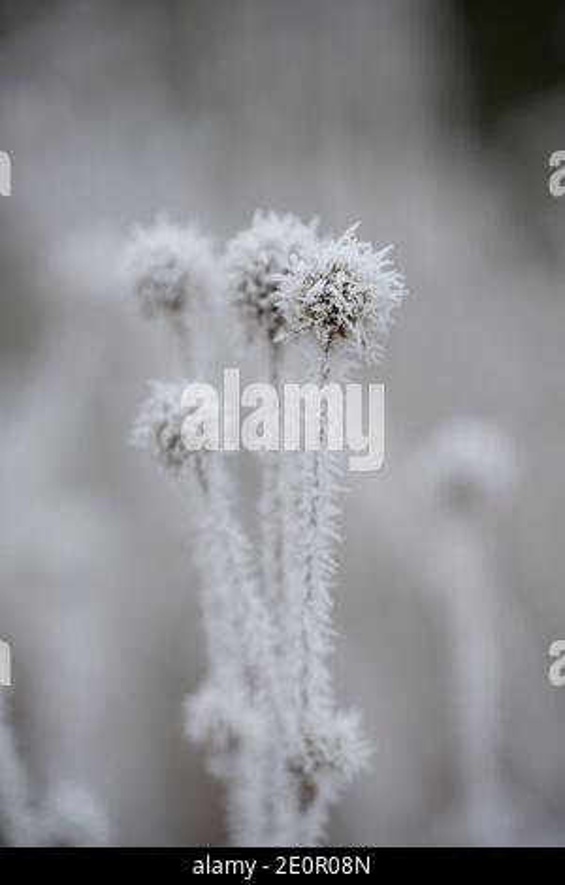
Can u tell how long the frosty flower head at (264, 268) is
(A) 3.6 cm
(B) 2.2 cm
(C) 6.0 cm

B

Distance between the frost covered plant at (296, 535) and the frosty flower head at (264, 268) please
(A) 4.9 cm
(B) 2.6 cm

A

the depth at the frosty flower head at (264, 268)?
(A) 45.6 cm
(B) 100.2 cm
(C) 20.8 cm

C

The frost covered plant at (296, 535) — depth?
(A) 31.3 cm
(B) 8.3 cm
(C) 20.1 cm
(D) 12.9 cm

C

